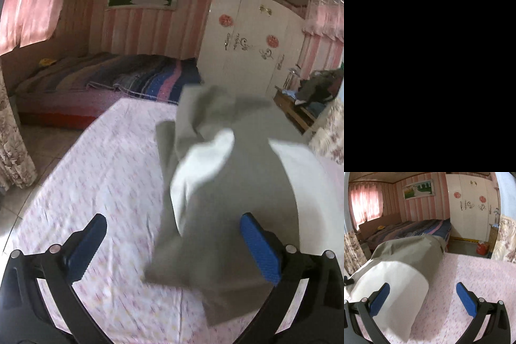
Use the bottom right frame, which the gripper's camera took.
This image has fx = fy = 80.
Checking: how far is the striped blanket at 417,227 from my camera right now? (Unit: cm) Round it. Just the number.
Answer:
182
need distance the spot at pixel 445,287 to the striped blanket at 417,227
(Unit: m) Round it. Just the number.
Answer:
1.80
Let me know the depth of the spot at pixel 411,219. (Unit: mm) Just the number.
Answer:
3154
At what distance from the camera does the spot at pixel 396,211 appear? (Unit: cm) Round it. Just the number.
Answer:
299
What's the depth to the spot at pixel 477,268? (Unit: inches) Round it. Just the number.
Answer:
12
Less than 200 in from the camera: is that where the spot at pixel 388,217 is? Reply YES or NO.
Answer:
YES.
